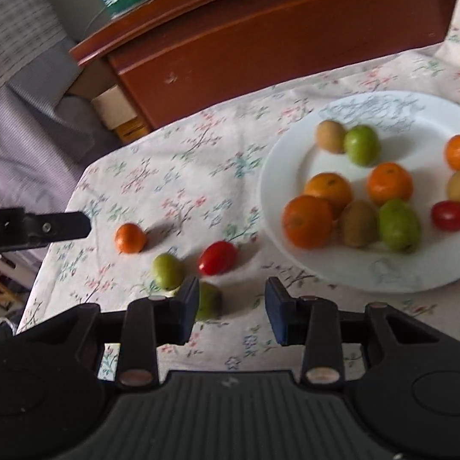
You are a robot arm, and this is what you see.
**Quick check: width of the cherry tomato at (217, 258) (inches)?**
1.2 in

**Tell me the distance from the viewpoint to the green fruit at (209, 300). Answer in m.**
0.198 m

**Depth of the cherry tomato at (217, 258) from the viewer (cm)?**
22.9 cm

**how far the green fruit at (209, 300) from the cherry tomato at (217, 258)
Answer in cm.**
3.9 cm

